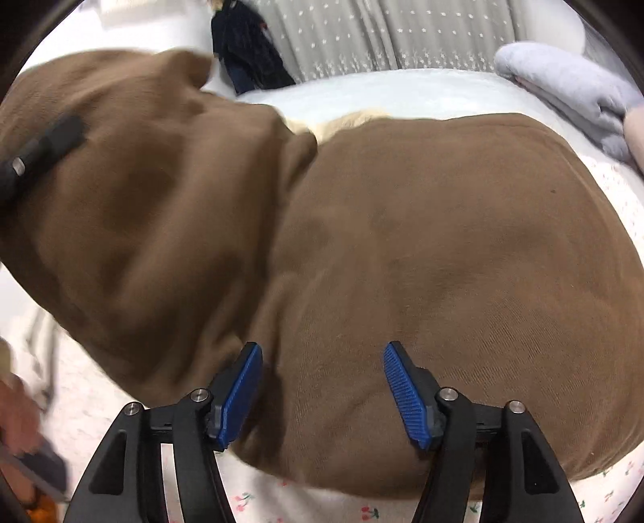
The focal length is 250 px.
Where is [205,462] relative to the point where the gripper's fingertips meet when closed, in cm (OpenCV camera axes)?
(-3.0, 0.8, -8.6)

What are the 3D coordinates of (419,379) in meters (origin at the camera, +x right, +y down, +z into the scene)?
(0.036, 0.037, 0.082)

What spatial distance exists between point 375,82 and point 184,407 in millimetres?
1034

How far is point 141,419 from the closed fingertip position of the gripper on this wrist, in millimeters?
97

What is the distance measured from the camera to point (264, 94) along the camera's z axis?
1.080m

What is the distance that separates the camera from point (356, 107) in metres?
0.528

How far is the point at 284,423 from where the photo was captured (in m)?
0.116

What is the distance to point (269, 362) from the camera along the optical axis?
0.441 feet

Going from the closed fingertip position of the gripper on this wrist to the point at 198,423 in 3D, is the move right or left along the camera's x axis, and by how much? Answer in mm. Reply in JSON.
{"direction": "left", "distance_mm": 39}

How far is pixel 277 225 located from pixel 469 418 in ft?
0.521

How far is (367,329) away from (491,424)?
81 millimetres

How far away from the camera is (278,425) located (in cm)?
11.6

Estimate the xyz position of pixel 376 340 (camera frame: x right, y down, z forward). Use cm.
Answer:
(2.7, 3.1, 12.4)

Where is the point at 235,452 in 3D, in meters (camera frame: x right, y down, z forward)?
(-0.052, 0.102, 0.114)

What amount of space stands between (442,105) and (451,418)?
2.121ft

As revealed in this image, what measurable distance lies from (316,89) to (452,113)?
2.231 ft

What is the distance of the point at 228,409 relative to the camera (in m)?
0.068

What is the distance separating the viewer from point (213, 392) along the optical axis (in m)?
0.074

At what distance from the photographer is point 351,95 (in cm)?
62.0

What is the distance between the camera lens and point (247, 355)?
0.098 meters
